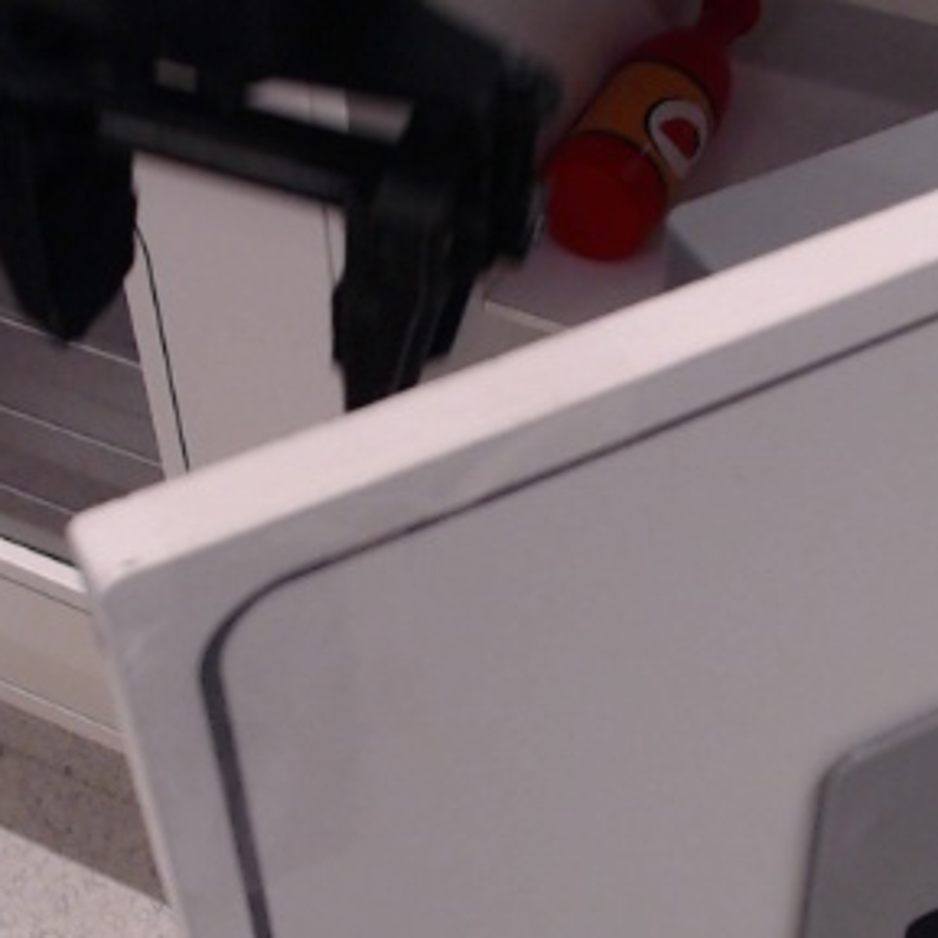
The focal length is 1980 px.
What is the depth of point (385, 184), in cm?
28.5
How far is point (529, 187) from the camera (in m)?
0.292
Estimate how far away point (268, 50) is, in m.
0.276
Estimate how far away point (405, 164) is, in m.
0.287
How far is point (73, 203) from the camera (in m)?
0.321
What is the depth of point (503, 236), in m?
0.290
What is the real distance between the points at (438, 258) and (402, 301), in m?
0.009
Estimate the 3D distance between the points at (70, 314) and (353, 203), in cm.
6.8
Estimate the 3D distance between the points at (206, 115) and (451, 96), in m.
0.045
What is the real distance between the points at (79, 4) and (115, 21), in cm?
0.8
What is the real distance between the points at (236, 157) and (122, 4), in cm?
3.0
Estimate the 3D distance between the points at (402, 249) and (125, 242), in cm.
7.7
